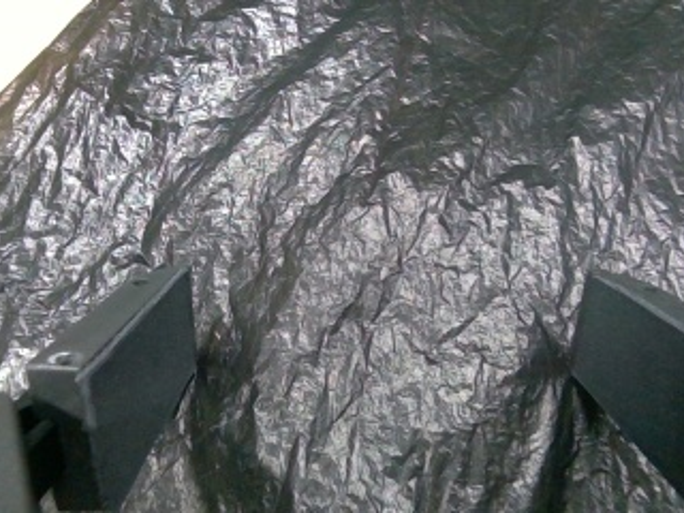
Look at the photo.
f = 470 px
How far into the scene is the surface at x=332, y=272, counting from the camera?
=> The surface at x=332, y=272 appears at a camera distance of 12.8 centimeters.
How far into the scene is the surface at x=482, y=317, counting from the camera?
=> The surface at x=482, y=317 appears at a camera distance of 12.3 centimeters.
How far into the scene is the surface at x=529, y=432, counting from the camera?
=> The surface at x=529, y=432 appears at a camera distance of 11.2 centimeters.
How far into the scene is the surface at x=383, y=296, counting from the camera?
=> The surface at x=383, y=296 appears at a camera distance of 12.6 centimeters.
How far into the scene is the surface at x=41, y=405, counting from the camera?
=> The surface at x=41, y=405 appears at a camera distance of 6.0 centimeters.
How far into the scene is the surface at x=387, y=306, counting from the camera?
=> The surface at x=387, y=306 appears at a camera distance of 12.4 centimeters.
